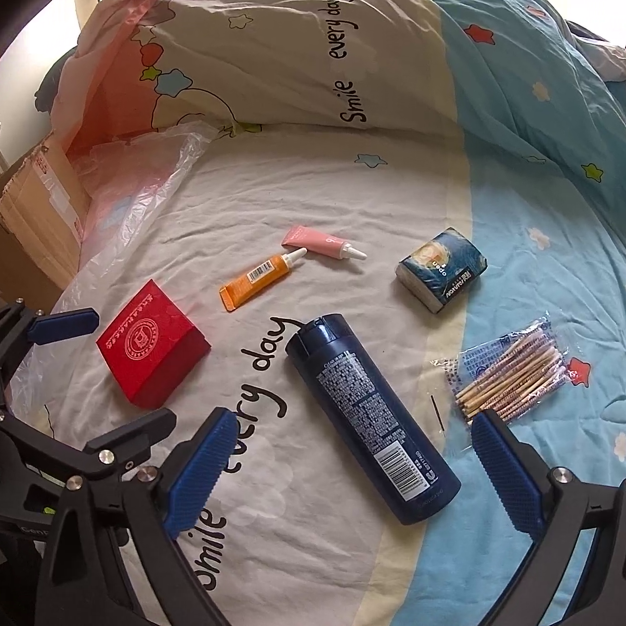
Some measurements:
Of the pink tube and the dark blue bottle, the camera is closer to the dark blue bottle.
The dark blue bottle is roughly 3.9 centimeters across.
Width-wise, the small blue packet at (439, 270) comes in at 4.5 centimeters.
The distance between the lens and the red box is 16.0 centimeters.
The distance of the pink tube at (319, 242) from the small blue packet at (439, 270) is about 9.6 centimeters.
